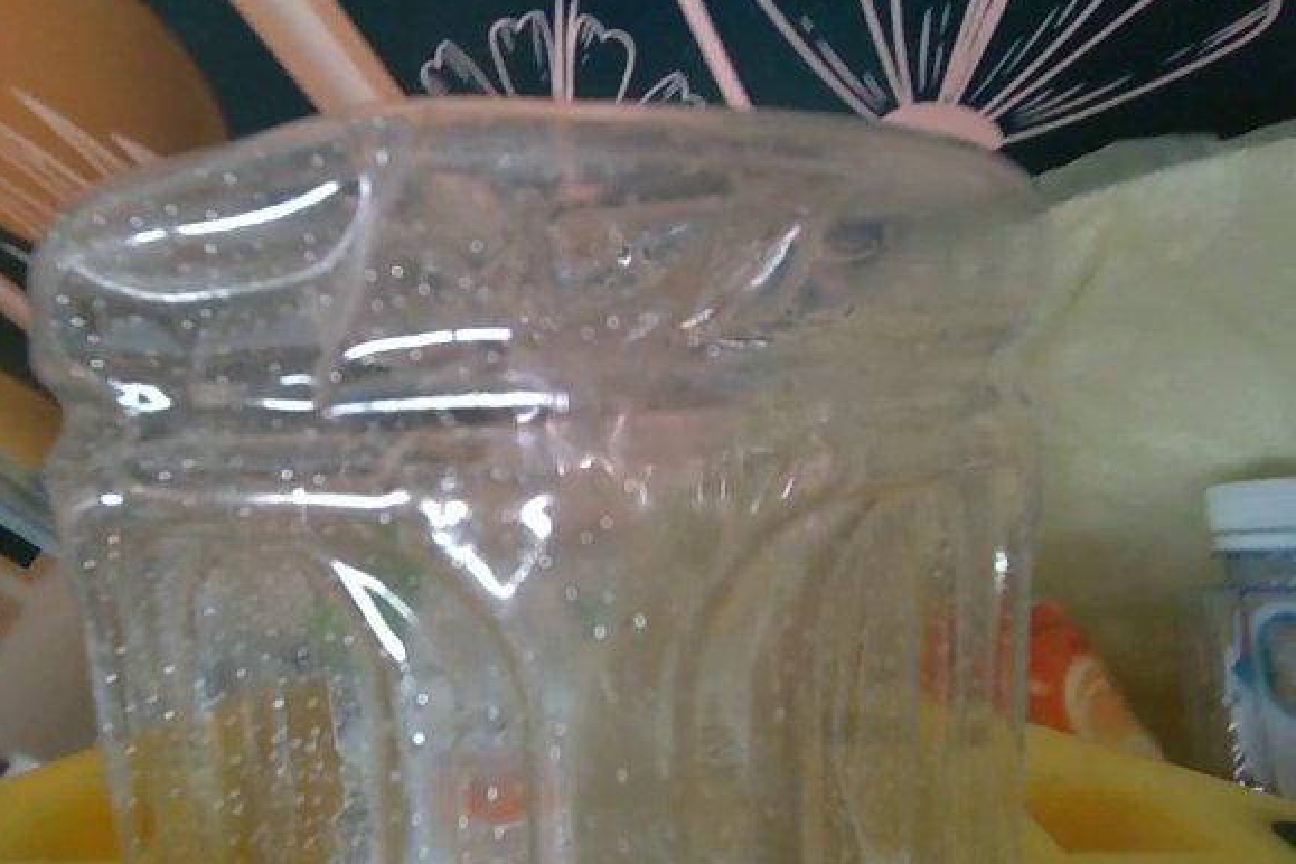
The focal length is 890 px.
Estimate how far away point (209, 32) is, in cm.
37.0
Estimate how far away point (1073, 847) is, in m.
0.067
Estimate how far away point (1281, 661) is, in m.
0.227
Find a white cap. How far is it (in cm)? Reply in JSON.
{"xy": [1247, 513], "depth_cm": 23.2}
